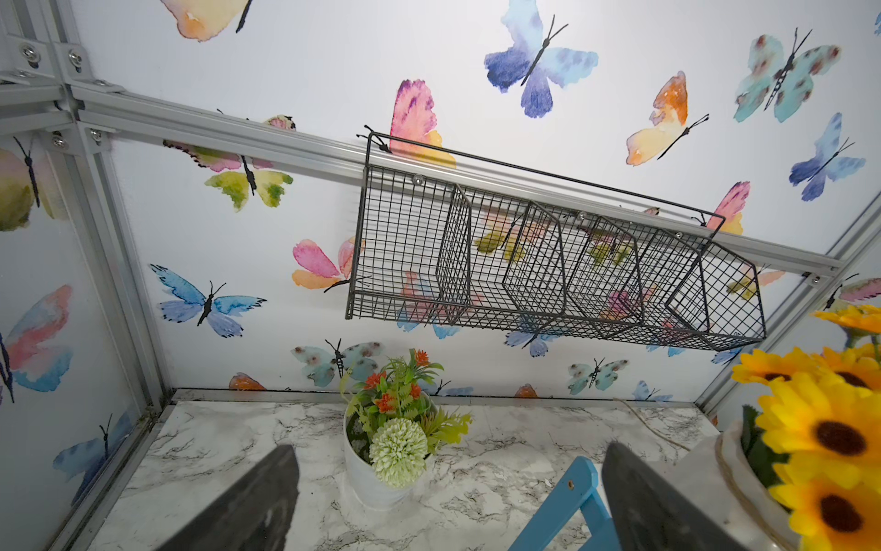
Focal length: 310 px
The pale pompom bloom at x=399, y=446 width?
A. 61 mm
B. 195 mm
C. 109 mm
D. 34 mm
A
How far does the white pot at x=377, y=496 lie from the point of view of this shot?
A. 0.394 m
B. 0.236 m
A
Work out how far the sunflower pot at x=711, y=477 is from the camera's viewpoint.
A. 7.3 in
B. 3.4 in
A
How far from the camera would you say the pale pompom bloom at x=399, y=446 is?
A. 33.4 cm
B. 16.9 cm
A
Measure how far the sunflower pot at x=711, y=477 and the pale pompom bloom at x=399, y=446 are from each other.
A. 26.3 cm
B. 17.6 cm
A
